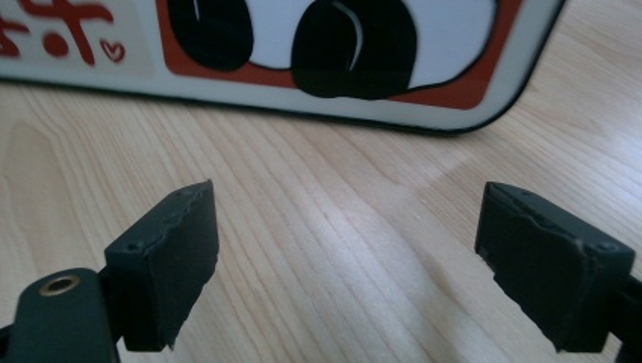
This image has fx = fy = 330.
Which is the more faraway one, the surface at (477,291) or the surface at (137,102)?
the surface at (137,102)
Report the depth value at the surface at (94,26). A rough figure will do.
6 in
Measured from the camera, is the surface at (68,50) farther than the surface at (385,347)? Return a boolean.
true
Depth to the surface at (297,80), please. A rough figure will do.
6 in
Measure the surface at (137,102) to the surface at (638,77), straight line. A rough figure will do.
10 in
